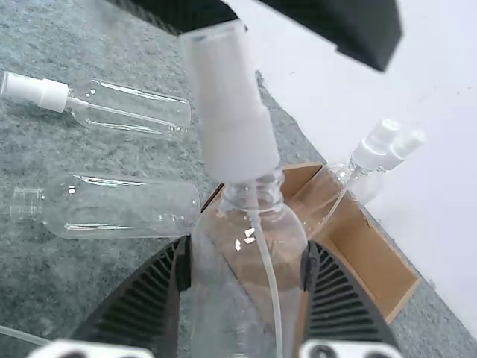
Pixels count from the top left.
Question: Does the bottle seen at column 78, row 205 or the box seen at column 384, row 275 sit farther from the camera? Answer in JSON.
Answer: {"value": "box"}

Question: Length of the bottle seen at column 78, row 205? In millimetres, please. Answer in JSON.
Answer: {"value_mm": 138}

